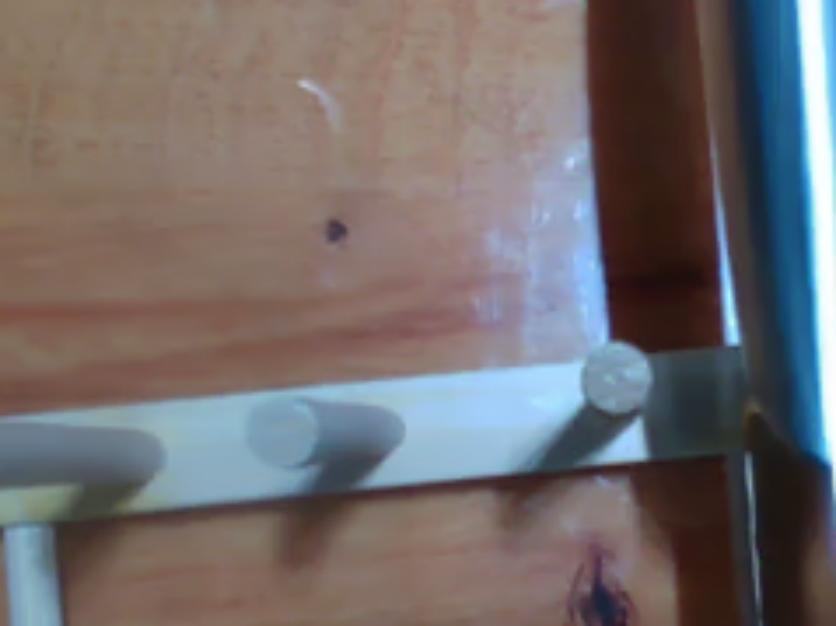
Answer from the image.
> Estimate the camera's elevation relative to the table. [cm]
It's 29.9 cm up.
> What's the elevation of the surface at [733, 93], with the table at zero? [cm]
Its height is 8.0 cm.
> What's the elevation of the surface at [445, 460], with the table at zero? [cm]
Its height is 1.9 cm.
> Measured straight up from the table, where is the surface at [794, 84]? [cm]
Its height is 8.5 cm.
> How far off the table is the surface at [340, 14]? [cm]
Its height is 0.0 cm.
